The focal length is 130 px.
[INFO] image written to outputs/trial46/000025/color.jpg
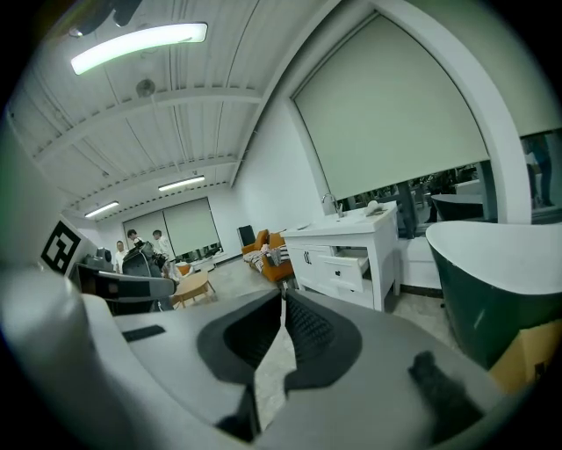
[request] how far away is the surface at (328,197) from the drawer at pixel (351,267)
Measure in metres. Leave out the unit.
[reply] 1.09
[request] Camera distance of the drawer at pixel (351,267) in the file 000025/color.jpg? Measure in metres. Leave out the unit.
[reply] 0.66
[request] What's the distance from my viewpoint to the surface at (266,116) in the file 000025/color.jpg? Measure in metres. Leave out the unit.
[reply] 1.88
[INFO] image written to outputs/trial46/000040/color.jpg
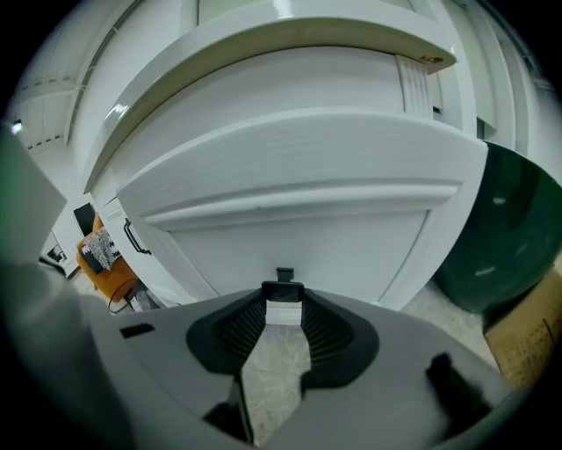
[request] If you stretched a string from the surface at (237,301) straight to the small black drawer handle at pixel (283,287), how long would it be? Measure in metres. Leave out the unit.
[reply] 0.04
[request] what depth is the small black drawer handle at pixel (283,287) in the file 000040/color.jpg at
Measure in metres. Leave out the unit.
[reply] 0.10
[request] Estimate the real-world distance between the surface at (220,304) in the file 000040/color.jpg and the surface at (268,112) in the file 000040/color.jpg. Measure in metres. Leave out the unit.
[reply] 0.18
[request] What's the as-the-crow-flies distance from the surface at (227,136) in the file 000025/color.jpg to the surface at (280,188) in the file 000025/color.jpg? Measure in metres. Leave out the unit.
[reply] 1.72
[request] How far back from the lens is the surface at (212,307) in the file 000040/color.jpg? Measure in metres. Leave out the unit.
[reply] 0.07
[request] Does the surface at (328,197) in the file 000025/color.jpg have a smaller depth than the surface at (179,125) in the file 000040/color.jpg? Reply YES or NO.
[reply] NO
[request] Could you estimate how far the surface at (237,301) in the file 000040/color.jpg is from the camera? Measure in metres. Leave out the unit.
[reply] 0.08
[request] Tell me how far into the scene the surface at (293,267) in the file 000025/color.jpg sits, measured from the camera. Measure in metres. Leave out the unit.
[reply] 1.50
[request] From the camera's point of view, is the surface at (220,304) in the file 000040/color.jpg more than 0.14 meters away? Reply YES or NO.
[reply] NO
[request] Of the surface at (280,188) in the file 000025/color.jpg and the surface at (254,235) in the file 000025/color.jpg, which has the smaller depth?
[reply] surface at (280,188) in the file 000025/color.jpg
